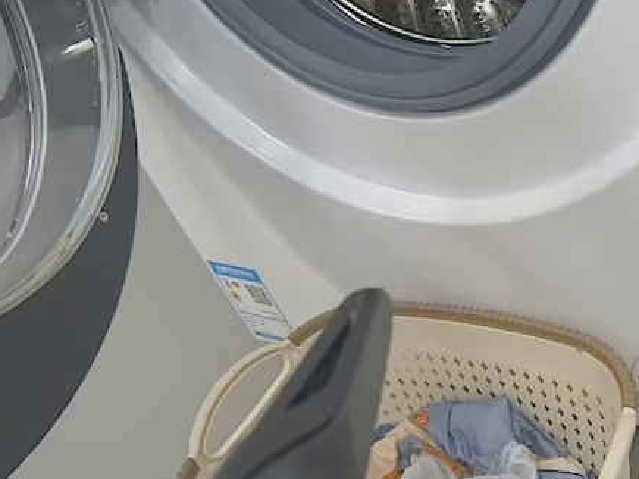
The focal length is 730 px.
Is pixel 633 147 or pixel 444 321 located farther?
pixel 444 321

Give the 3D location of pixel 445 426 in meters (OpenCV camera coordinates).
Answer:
(0.092, 0.138, 0.547)

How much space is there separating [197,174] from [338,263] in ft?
0.44

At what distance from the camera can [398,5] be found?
0.51m

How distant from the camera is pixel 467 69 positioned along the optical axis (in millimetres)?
412

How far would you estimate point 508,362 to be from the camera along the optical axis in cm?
52.3

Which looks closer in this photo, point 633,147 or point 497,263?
point 633,147

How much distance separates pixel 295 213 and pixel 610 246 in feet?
0.83

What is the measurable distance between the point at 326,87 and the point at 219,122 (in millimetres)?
104

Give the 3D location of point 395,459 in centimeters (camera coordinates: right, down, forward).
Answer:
(5.6, 15.9, 54.8)

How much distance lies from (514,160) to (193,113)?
0.822 ft

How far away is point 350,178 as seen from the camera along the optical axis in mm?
532

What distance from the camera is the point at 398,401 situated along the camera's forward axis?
0.62 m

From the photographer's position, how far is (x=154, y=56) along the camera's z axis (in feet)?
1.82

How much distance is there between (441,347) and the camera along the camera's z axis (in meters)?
0.56

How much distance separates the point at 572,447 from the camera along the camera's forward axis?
1.718ft

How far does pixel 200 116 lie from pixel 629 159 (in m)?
0.32

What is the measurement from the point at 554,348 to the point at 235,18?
30.5cm

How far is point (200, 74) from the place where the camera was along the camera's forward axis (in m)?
0.55

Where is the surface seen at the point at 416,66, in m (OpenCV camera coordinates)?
(0.059, -0.108, 0.453)
